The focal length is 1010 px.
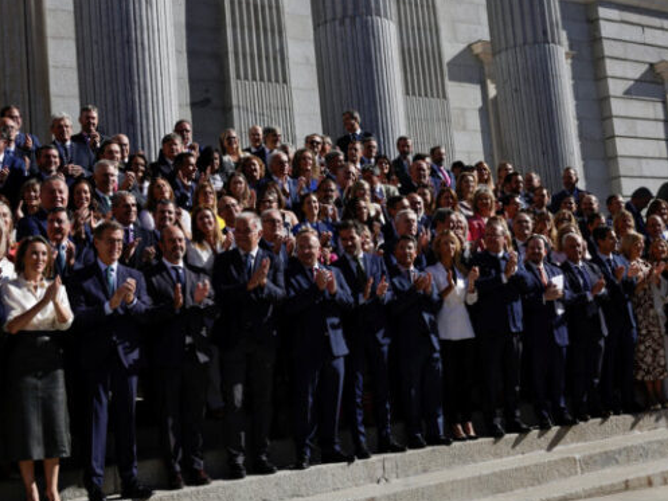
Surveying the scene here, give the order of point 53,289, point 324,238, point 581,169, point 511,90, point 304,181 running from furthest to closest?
1. point 581,169
2. point 511,90
3. point 304,181
4. point 324,238
5. point 53,289

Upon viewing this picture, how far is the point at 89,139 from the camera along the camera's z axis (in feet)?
30.8

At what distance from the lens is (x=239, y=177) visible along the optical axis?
845 centimetres

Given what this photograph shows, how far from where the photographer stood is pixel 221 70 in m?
15.5

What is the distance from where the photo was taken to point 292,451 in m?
7.39

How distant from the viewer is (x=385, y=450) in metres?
7.63

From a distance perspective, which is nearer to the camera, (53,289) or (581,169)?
(53,289)

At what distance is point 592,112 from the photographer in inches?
784

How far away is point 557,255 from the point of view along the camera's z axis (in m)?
9.11

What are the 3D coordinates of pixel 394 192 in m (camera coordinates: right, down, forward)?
(0.63, -0.60, 10.45)

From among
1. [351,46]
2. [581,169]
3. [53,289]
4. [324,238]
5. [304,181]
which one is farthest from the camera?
[581,169]

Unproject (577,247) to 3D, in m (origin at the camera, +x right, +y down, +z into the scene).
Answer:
(2.17, -0.02, 8.99)

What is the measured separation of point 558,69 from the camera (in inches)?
589

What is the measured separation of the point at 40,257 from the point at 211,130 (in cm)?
918

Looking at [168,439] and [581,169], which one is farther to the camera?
[581,169]

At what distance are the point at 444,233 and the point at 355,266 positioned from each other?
3.36 ft

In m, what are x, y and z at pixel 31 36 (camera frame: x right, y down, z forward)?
(-4.17, -2.95, 13.97)

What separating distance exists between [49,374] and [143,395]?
1.36 meters

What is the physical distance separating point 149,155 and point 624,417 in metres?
5.34

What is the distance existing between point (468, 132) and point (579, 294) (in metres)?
9.80

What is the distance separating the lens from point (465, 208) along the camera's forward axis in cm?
1019

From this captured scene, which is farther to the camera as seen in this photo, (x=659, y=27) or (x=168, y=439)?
(x=659, y=27)

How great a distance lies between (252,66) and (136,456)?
9.73m
